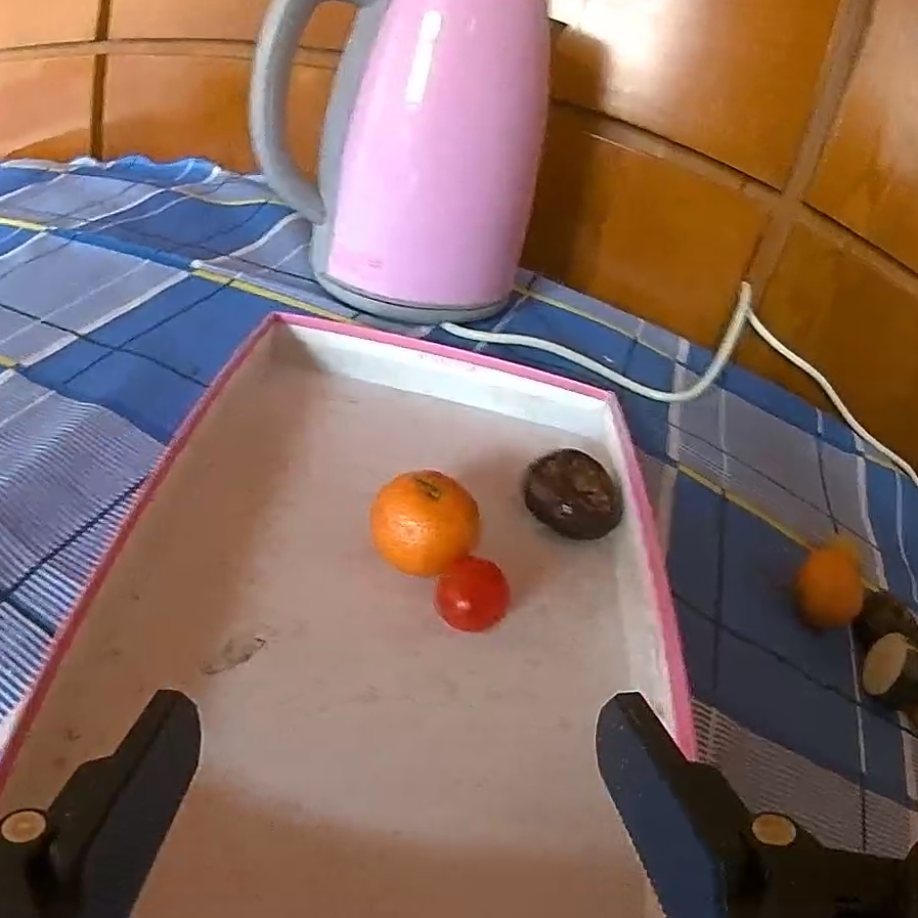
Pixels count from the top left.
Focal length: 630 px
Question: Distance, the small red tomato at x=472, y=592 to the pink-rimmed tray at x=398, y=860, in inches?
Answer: 3.6 in

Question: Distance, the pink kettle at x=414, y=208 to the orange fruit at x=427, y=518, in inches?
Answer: 9.1 in

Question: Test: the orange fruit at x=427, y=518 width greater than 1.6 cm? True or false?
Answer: true

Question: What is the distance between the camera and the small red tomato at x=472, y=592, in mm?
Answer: 211 mm

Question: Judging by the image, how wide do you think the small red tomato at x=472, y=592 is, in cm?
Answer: 2.6 cm

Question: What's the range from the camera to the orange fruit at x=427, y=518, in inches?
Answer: 8.6 in

